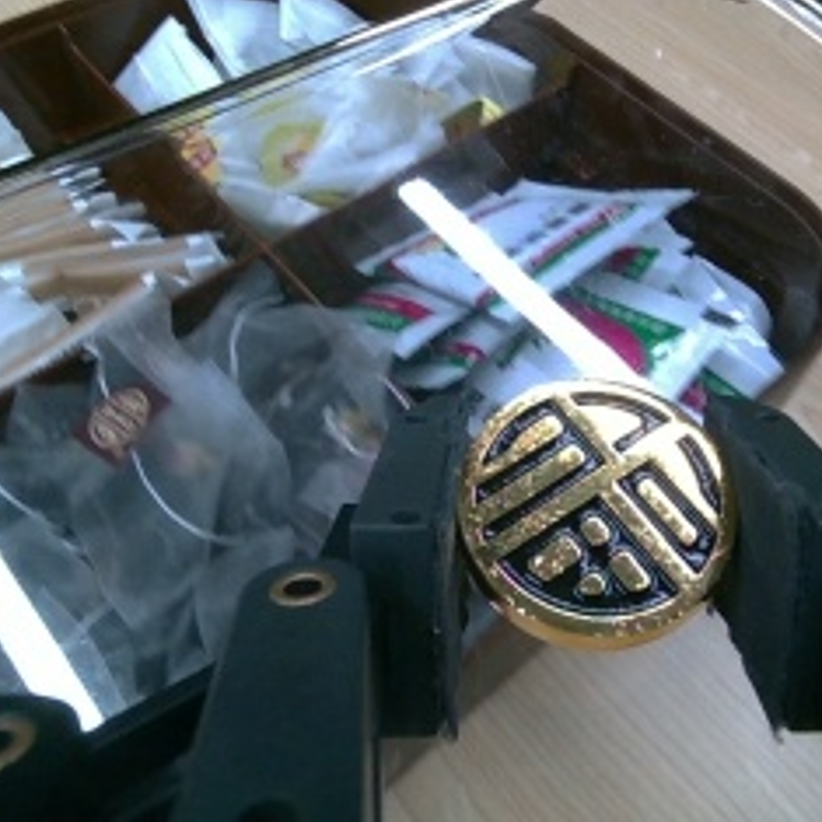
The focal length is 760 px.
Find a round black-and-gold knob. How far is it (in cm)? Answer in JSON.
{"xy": [596, 498], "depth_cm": 8.9}
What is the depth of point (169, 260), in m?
0.21
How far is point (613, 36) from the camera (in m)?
0.36
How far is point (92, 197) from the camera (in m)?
0.24
